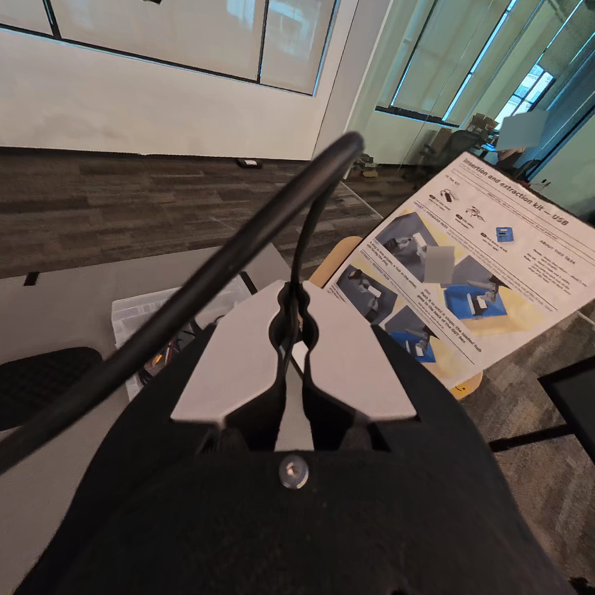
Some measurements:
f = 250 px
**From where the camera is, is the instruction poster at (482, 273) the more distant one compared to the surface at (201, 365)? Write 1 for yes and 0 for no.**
1

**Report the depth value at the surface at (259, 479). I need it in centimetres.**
4.9 cm

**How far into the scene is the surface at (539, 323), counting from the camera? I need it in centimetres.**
33.5 cm

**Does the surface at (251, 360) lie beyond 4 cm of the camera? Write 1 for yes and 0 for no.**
1

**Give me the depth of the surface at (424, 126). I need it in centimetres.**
421.1 cm

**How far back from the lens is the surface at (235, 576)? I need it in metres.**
0.038 m

